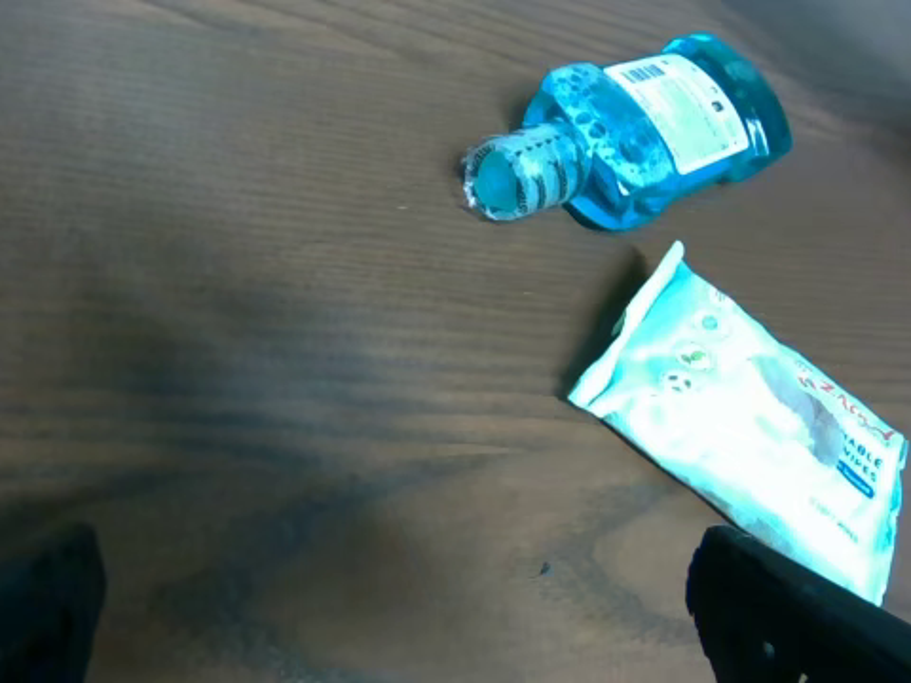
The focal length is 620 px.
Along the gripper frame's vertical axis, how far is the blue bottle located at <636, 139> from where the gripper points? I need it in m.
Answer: Up by 0.038 metres.
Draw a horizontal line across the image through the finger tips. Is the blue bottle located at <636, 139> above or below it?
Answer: Above.
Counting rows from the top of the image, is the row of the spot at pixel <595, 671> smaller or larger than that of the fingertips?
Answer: Larger.
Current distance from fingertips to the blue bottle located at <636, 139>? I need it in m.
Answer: Approximately 0.212 metres.
